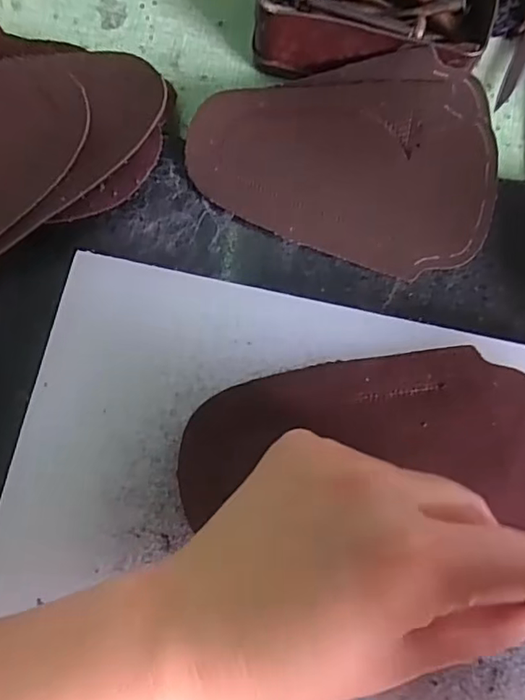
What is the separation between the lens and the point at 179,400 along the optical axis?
0.780 ft

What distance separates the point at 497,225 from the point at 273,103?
134 millimetres

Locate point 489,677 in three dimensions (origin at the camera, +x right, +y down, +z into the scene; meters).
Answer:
(0.090, 0.129, 0.220)

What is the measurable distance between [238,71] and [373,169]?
111mm

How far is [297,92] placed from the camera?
0.302 m

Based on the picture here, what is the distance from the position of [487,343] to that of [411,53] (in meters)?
0.163

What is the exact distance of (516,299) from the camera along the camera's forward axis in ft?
0.927

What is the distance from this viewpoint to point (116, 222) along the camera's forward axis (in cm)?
28.3

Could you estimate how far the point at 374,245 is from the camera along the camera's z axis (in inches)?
11.07

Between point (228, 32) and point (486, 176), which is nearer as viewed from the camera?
point (486, 176)

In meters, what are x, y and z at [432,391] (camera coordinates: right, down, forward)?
(0.072, 0.018, 0.237)

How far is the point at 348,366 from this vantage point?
24.0cm

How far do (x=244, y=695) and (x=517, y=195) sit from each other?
0.262m

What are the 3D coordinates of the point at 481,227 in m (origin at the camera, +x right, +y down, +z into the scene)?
(0.110, -0.062, 0.281)

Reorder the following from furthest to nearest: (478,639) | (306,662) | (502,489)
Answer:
(502,489)
(478,639)
(306,662)

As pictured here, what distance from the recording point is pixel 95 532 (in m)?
0.226

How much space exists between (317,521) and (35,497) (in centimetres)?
13.0

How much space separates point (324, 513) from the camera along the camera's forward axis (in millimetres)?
159

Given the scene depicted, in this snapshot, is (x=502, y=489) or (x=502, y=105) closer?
(x=502, y=489)

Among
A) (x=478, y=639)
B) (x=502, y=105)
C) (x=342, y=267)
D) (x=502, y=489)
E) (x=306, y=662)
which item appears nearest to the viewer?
(x=306, y=662)

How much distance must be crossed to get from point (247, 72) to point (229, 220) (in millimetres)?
111

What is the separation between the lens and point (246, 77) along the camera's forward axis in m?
0.333

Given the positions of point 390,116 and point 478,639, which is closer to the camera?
point 478,639
